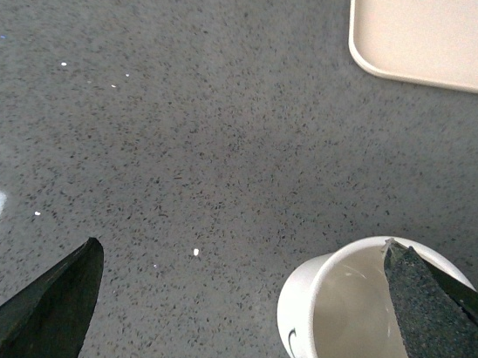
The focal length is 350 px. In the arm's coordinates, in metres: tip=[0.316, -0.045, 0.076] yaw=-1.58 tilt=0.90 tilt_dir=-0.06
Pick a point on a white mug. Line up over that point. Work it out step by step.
White mug: pixel (338, 330)
Going straight down, the gripper lands at: (203, 289)
Error right in the picture ≈ 0.096 m
Error up in the picture ≈ -0.027 m
Picture right, in the arm's axes = (cos(yaw), sin(yaw)) = (cos(-1.58), sin(-1.58)) = (-0.009, -1.000)
Picture up, in the arm's axes = (-sin(yaw), cos(yaw)) = (1.000, -0.009)
Move = error right × picture right + error up × picture up = 0.096 × (-0.009, -1.000) + (-0.027) × (1.000, -0.009) = (-0.028, -0.096) m
New position = tip + move = (0.316, -0.045) + (-0.028, -0.096) = (0.288, -0.141) m
Length of the move = √((-0.028)² + (-0.096)²) = 0.100 m
Lined up already (within 0.02 m)? 0.100 ≥ 0.02, so no
